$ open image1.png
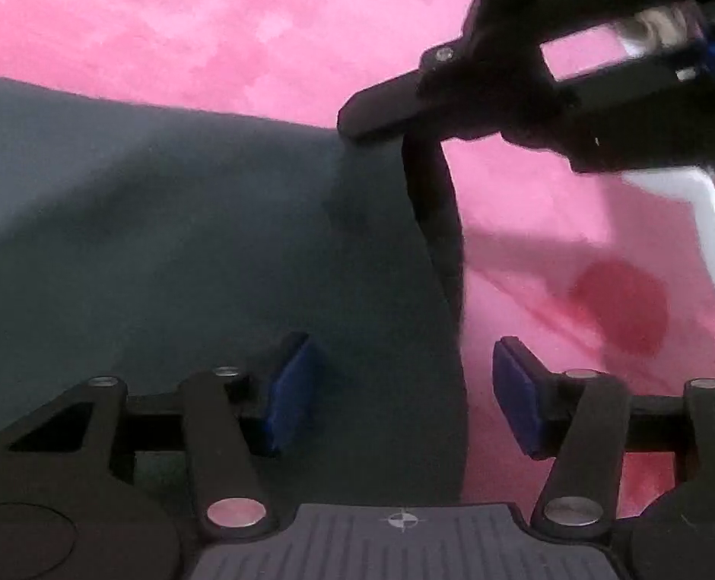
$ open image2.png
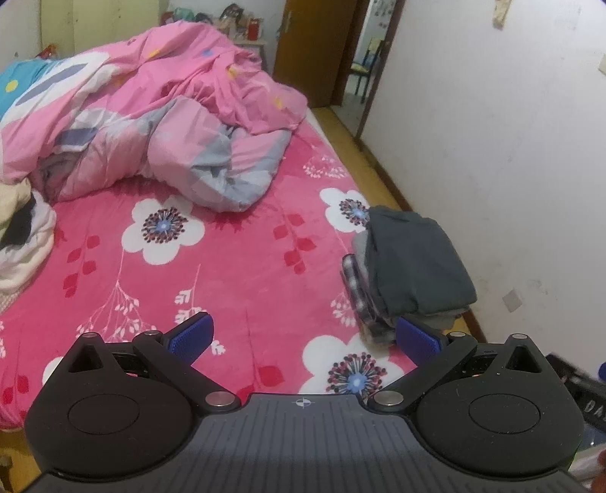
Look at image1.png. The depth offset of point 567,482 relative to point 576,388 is -0.029 meters.
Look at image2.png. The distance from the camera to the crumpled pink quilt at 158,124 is 0.637 meters.
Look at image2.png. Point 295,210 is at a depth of 0.862 meters.
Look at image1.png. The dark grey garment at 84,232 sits 0.145 meters from the camera.
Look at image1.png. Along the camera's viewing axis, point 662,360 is 0.189 meters out.
